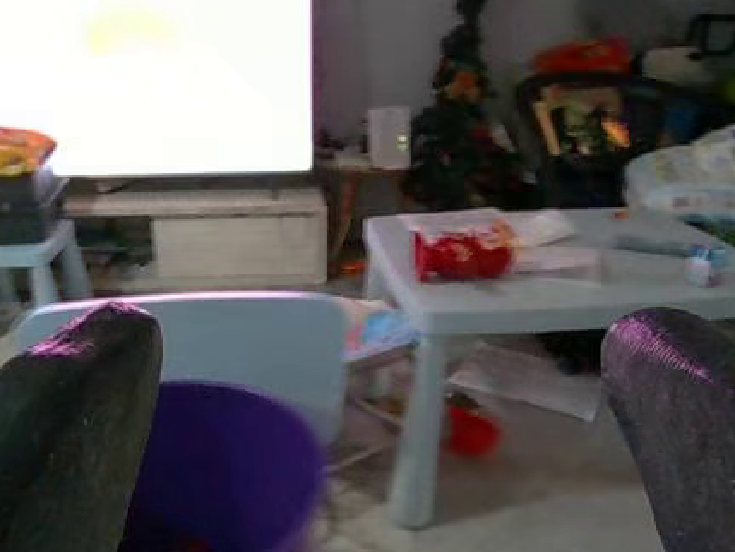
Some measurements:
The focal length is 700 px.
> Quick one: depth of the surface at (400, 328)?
around 130 cm
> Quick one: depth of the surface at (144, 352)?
around 9 cm
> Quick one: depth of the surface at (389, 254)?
around 139 cm
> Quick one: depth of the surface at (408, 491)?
around 129 cm
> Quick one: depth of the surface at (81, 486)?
around 7 cm
